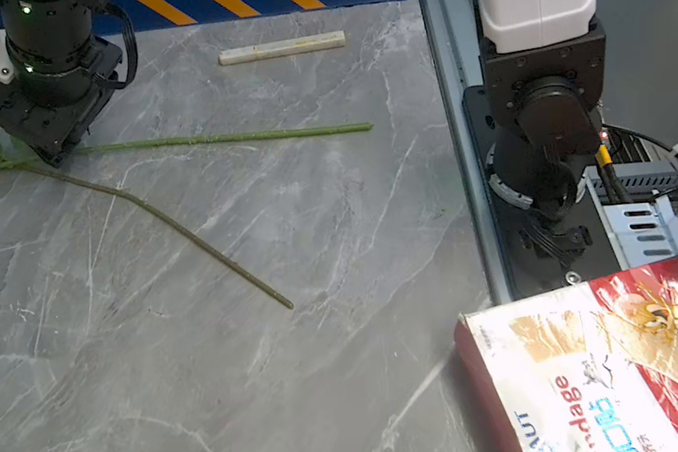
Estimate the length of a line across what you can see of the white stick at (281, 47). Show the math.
Physical size ≈ 13.3 cm
Edge pixels: (218, 59), (345, 37)
Size in the image = sqrt((345 - 218)^2 + (59 - 37)^2) = 129 px
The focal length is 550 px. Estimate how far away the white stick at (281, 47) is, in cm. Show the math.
Distance = focal length * physical size / size in the image = 550 * 13.3 / 129 = 56.7 cm
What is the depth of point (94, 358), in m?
0.397
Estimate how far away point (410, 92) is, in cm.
51.3
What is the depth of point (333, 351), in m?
0.373
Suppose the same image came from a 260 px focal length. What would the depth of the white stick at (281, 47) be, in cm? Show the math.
Distance = focal length * physical size / size in the image = 260 * 13.3 / 129 = 26.8 cm
